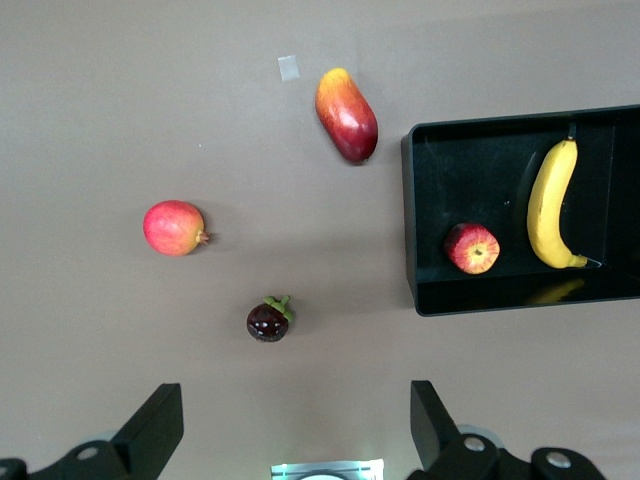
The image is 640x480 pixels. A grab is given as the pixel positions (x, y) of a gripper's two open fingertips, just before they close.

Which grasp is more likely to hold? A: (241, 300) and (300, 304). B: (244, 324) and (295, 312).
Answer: B

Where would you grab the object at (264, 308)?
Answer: [[243, 309], [295, 324]]

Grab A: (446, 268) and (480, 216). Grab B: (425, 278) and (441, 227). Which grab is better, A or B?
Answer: A

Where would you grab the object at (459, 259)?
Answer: [[437, 254], [498, 235]]

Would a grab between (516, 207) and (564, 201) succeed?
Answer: Yes

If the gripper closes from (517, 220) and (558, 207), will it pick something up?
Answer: Yes

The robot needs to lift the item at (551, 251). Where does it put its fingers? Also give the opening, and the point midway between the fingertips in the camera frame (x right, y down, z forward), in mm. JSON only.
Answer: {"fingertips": [[510, 219], [566, 211]], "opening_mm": 82, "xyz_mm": [313, -43, 561]}

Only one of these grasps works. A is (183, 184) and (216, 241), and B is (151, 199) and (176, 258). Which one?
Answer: B

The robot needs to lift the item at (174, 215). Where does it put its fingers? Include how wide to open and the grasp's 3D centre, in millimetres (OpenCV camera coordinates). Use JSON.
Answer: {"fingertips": [[157, 198], [193, 254]], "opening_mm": 90, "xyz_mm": [-204, -24, 534]}

